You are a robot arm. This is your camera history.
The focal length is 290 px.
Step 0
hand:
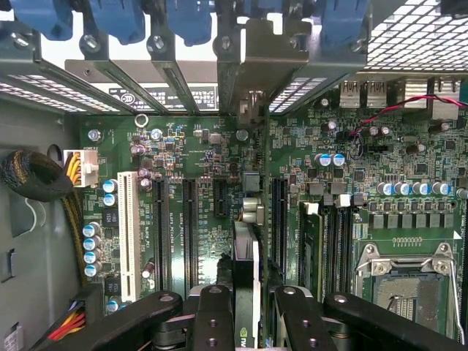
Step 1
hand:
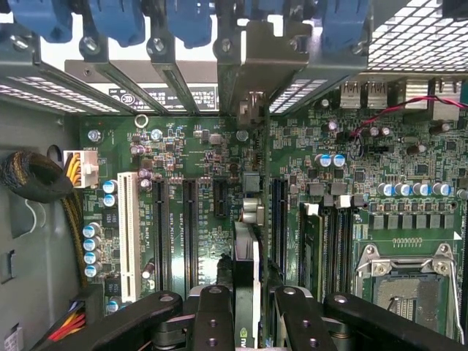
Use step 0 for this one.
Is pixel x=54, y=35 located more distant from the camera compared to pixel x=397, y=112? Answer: no
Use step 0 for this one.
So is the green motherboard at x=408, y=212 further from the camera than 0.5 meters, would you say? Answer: no
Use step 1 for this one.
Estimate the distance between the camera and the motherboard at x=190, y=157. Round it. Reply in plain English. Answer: It's about 0.20 meters away.
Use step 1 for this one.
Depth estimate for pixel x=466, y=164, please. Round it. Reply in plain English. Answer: Pixel x=466, y=164 sits about 0.21 meters away.
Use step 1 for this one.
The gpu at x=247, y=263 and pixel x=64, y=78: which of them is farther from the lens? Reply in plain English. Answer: Farther: the gpu at x=247, y=263
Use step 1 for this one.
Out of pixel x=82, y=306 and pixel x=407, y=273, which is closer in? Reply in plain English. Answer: That would be pixel x=82, y=306.
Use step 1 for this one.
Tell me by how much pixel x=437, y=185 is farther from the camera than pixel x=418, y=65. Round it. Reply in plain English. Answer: My estimate is 0.05 meters.
